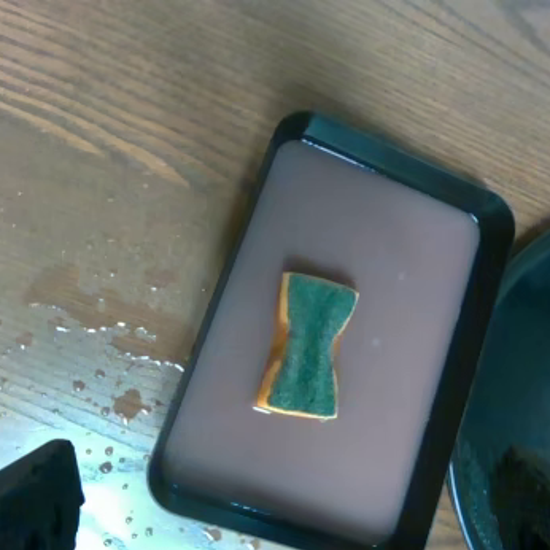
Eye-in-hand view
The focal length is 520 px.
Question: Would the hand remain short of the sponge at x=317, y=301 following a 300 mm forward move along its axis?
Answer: No.

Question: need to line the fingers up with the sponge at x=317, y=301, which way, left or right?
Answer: right

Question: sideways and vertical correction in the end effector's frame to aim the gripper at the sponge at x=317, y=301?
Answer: 20 mm to the right and 90 mm down.

